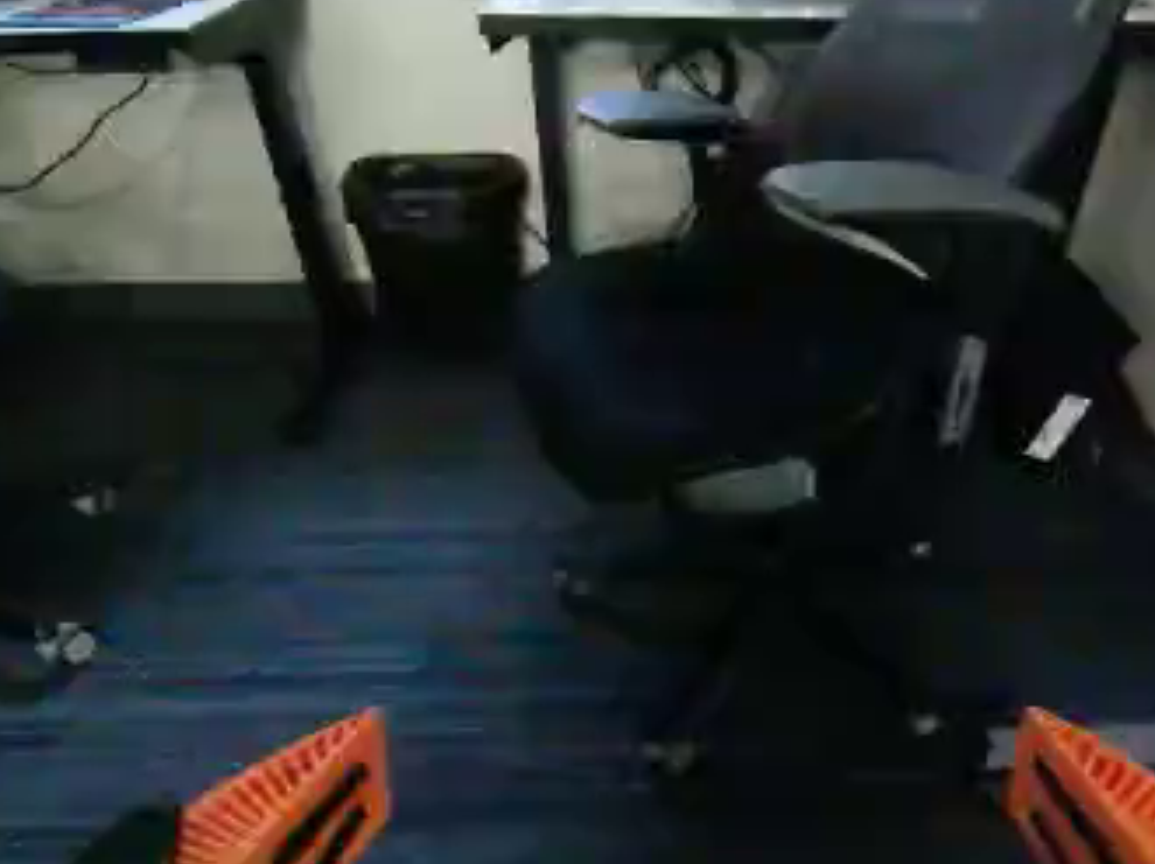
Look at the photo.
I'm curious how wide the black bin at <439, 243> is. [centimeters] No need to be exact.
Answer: 33 cm
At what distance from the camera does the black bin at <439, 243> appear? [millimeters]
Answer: 1803 mm
